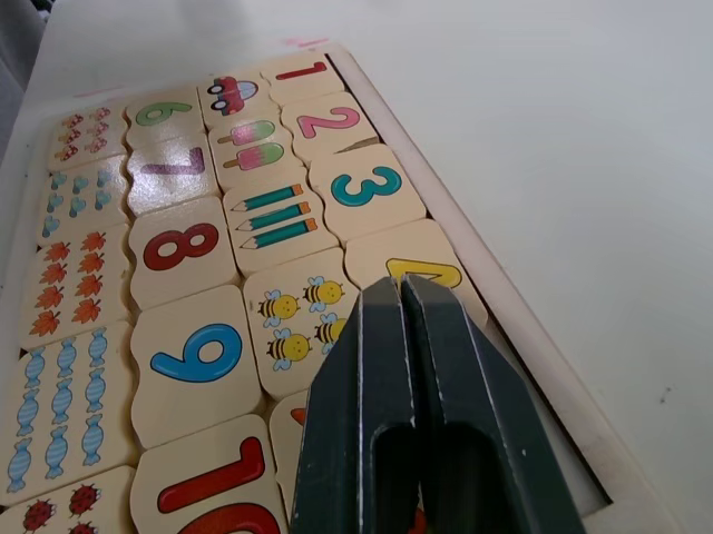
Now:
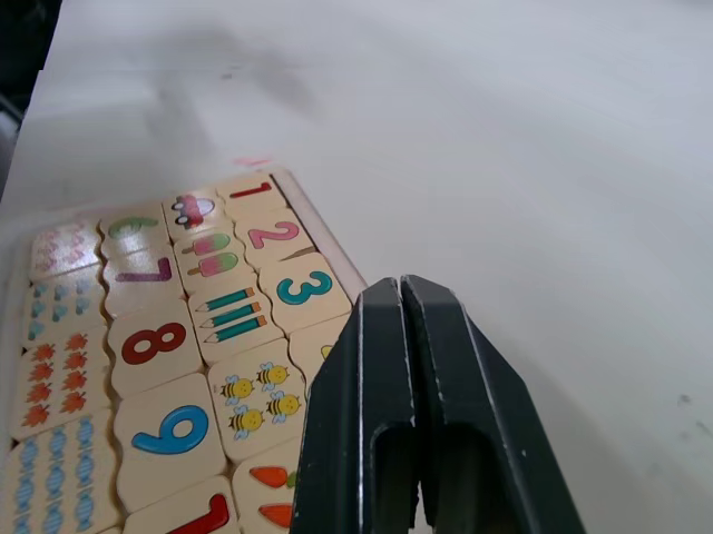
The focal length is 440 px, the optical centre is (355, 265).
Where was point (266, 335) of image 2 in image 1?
[317, 242]
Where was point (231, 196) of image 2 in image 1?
[277, 77]
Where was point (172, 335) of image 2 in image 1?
[202, 238]
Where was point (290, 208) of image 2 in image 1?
[348, 92]
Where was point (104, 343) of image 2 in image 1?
[124, 244]
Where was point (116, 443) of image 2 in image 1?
[133, 363]
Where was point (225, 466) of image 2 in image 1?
[261, 403]
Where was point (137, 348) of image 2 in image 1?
[161, 252]
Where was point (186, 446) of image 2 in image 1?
[214, 374]
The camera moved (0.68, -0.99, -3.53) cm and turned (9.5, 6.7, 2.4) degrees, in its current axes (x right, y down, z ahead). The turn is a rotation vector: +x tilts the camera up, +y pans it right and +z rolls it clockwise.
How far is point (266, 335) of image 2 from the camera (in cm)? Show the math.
Same point in image 1: (317, 242)
Lens distortion: small
Corrected for the turn = (317, 242) rotated by (-9.5, -6.7, -2.4) degrees = (265, 318)
Disparity in y = 318 − 335 = -17 px
Pixels from centre = 318 − 265 = 53 px
Depth = (focal length × move down − pixels from centre × move ahead) / disparity = (440 × (-0.99) − 53 × (-3.53)) / (-17) = (-435.6 − (-187.09)) / (-17) = -248.51 / (-17) = 14.6 cm
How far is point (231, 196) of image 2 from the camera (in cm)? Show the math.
Same point in image 1: (277, 77)
Lens distortion: small
Corrected for the turn = (277, 77) rotated by (-9.5, -6.7, -2.4) degrees = (222, 159)
Disparity in y = 159 − 196 = -37 px
Pixels from centre = 159 − 265 = -106 px
Depth = (focal length × move down − pixels from centre × move ahead) / disparity = (440 × (-0.99) − (-106) × (-3.53)) / (-37) = (-435.6 − 374.18) / (-37) = -809.78 / (-37) = 21.9 cm
